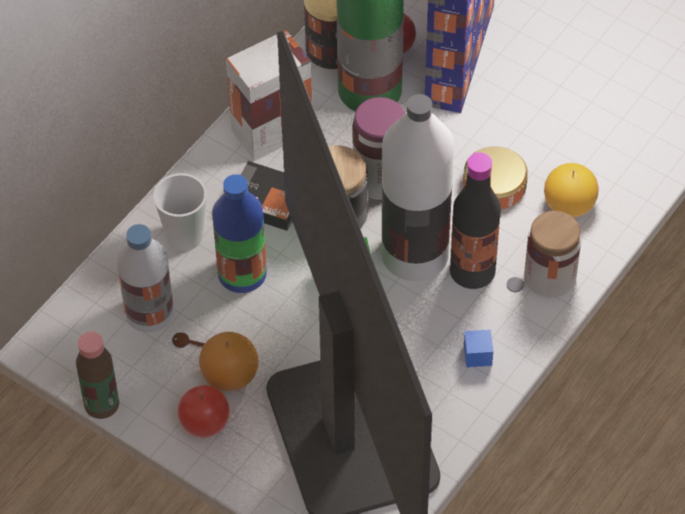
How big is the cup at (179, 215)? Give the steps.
Real size ≈ 10.4 cm
Opposite edges: (179, 173), (179, 250)
Apparent size = 250 − 173 = 77 px
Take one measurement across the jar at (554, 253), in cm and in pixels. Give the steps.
Real size ≈ 6.7 cm
Opposite edges: (526, 250), (579, 257)
Apparent size = √((579 − 526)² + (257 − 250)²) = 53 px
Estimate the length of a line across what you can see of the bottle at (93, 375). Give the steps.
Real size ≈ 4.3 cm
Opposite edges: (79, 378), (114, 371)
Apparent size = √((114 − 79)² + (378 − 371)²) = 36 px
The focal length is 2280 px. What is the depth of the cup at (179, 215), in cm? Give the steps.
Depth = focal length × real size / apparent size = 2280 × 10.4 / 77 = 307.9 cm
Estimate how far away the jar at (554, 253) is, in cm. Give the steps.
Depth = focal length × real size / apparent size = 2280 × 6.7 / 53 = 288.2 cm
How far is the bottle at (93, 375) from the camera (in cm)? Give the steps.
Depth = focal length × real size / apparent size = 2280 × 4.3 / 36 = 272.3 cm
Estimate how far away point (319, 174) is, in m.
2.54
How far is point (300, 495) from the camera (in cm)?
277.3
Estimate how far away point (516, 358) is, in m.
2.88
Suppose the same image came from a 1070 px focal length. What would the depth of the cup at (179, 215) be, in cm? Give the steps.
Depth = focal length × real size / apparent size = 1070 × 10.4 / 77 = 144.5 cm
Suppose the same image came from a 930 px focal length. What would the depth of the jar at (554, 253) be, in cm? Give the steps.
Depth = focal length × real size / apparent size = 930 × 6.7 / 53 = 117.6 cm
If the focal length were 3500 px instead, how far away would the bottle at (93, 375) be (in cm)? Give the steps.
Depth = focal length × real size / apparent size = 3500 × 4.3 / 36 = 418.1 cm
